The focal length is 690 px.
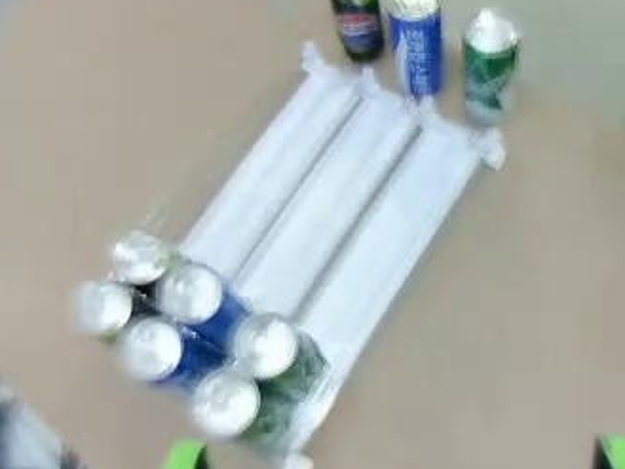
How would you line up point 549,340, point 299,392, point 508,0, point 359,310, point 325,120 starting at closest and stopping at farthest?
point 299,392 < point 549,340 < point 359,310 < point 325,120 < point 508,0

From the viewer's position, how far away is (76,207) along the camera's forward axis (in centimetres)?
77.6

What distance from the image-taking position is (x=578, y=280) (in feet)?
2.030

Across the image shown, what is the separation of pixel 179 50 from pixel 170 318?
0.406 m

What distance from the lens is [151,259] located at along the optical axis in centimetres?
58.5

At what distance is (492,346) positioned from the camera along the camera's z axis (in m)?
0.616

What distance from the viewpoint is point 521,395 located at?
594 mm

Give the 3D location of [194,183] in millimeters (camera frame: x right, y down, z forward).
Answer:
(-130, -55, 749)

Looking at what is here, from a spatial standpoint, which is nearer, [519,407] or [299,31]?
[519,407]

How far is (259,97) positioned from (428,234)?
255 mm

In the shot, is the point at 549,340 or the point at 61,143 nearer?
the point at 549,340

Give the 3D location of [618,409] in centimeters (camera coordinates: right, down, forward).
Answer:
(27.3, 16.0, 56.8)

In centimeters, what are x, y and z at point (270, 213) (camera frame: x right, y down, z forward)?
(-4.3, -2.1, 70.7)

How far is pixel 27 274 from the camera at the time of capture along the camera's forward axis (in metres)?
0.762

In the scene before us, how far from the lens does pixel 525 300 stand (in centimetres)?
62.4

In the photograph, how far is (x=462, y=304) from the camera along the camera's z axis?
2.089 feet

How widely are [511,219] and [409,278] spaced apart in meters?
0.117

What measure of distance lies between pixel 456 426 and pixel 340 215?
23.5 cm

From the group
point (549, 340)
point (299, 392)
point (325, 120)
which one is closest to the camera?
point (299, 392)

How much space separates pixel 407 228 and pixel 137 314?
10.57 inches

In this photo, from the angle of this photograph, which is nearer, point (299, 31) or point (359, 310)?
point (359, 310)

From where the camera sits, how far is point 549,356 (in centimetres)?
60.1

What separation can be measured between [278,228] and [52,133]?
13.43 inches
